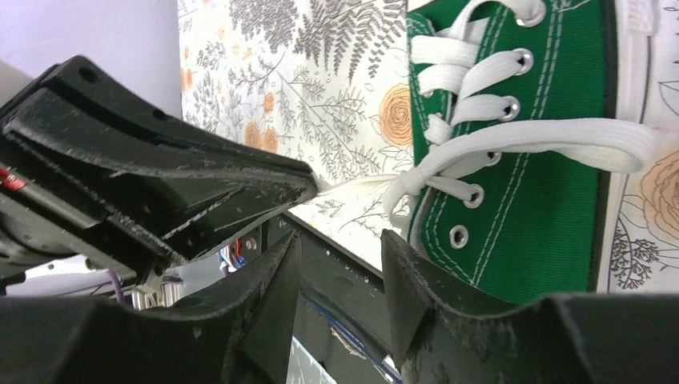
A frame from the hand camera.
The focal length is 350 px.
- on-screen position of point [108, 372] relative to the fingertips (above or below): below
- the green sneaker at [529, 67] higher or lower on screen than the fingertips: higher
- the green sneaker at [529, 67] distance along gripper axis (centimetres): 3.5
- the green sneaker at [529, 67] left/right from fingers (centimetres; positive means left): -6.9
